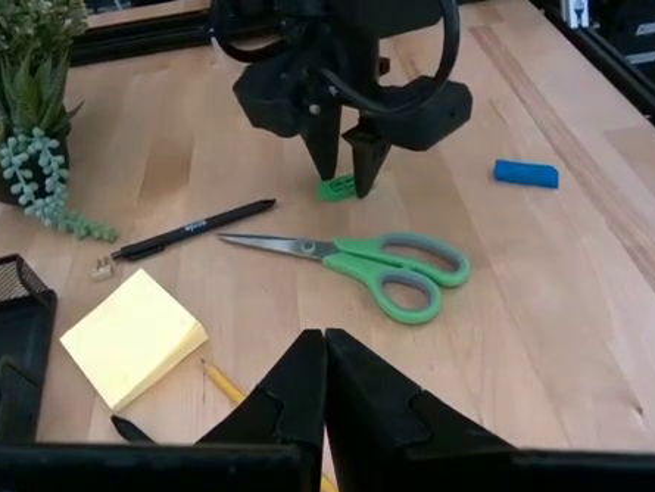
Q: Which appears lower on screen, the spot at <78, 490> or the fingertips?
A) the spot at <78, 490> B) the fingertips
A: A) the spot at <78, 490>
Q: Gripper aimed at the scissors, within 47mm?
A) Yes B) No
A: B) No
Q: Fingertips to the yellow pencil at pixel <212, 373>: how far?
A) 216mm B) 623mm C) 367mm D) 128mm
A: A) 216mm
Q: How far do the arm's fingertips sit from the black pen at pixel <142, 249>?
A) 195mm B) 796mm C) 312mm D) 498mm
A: C) 312mm
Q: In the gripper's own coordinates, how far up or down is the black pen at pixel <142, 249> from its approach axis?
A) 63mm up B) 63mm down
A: B) 63mm down
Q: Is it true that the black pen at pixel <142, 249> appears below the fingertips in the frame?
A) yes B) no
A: B) no
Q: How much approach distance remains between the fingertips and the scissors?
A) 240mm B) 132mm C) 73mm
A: A) 240mm
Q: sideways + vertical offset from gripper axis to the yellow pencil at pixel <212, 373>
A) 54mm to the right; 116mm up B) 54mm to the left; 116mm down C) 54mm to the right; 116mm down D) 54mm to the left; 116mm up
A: B) 54mm to the left; 116mm down
